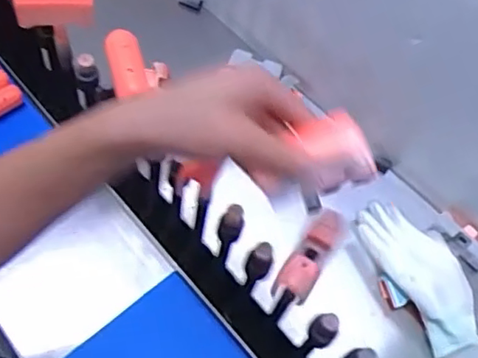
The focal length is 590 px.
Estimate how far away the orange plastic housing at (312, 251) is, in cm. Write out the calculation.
Edges: (325, 209), (275, 296)
True size ~ 7.5 cm
Apparent size = sqrt((325 - 275)**2 + (296 - 209)**2) = 100 px
Distance = focal length * true size / apparent size = 590 * 7.5 / 100 = 44.2 cm
